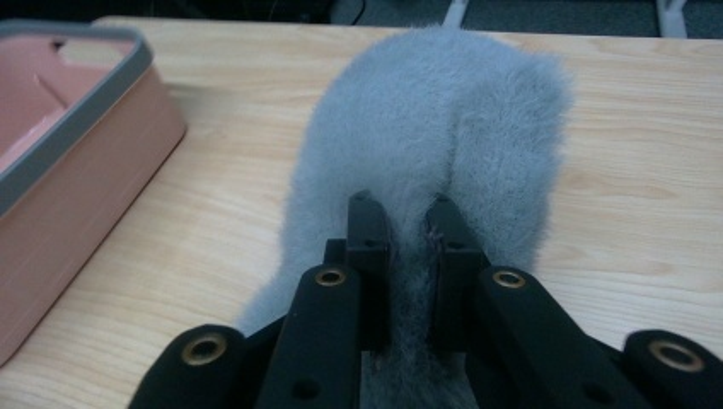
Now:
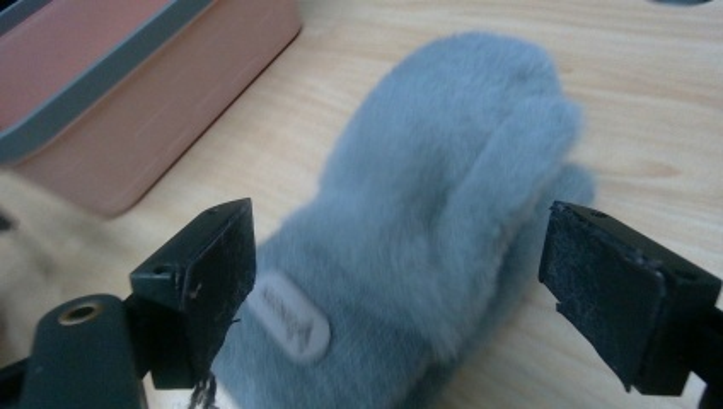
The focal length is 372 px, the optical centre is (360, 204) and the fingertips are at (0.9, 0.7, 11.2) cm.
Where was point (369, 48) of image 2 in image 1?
[258, 147]
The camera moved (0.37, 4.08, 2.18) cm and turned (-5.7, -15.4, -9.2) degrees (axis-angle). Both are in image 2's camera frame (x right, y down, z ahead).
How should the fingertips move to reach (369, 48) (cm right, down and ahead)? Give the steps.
Match in image 1: (258, 147)
Lens distortion: small
Without the rotation = (258, 147) rotated by (5.7, 15.4, 9.2) degrees = (372, 103)
Disparity in y = 103 - 48 = 55 px
Pixels from centre = 103 - 204 = -101 px
Depth = (focal length × move down - pixels from centre × move ahead) / disparity = (372 × 4.08 - (-101) × 2.18) / 55 = (1517.76 - (-220.18)) / 55 = 1737.94 / 55 = 31.6 cm
Right of the camera = (x - centre x) × depth / focal length = (369 - 360) × 31.6 / 372 = 0.8 cm
Down from the camera = (y - centre y) × depth / focal length = (48 - 204) × 31.6 / 372 = -13.3 cm
Offset = (right, down, depth) - fingertips = (0.8, -13.3, 31.6) - (0.9, 0.7, 11.2) = (-0.1, -14.0, 20.4) cm
Between the fingers? no
